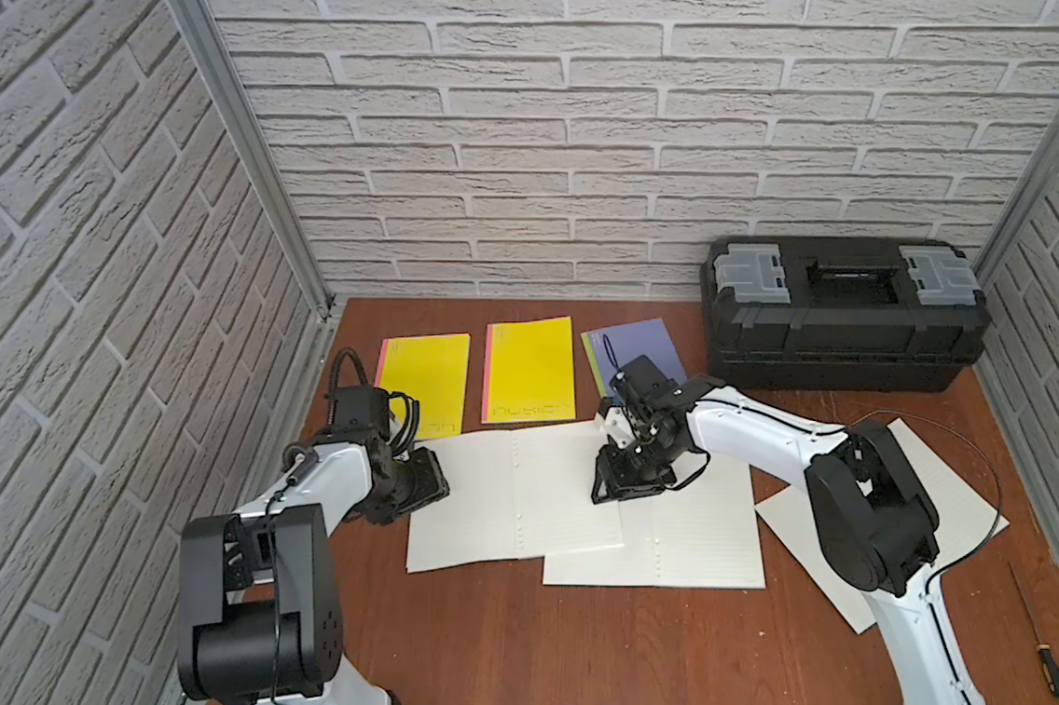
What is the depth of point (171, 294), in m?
0.84
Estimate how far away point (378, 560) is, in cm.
92.2
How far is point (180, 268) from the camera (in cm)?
86.3
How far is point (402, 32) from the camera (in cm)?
89.8
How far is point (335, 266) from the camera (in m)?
1.21
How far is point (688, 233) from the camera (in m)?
1.16
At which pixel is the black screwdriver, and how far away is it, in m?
(1050, 667), 0.831 m
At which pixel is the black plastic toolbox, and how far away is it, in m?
(782, 313), 0.987 m
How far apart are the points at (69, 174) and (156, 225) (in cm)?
13.8
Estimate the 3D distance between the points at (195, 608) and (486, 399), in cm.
64.1
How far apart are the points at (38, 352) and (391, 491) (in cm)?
36.4
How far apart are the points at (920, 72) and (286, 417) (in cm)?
110.5
